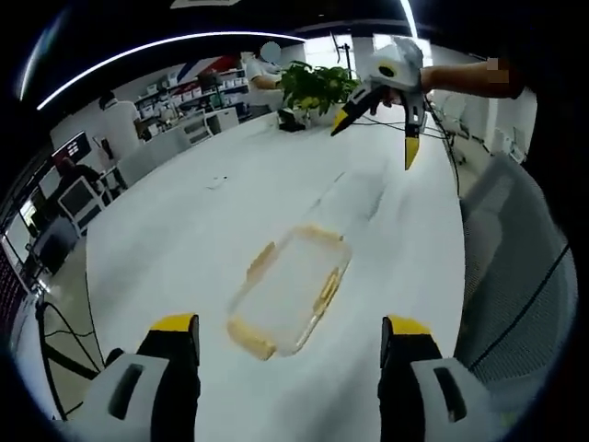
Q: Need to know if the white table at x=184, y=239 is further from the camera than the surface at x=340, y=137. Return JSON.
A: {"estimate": false}
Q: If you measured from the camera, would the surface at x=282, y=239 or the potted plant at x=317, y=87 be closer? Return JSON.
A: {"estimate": "surface at x=282, y=239"}
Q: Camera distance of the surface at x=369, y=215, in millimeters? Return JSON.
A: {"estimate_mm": 327}
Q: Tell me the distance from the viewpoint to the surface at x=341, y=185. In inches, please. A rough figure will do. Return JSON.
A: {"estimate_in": 16}
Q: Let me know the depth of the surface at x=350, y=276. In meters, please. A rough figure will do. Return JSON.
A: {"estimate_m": 0.25}
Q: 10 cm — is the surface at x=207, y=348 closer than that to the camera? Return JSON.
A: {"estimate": false}
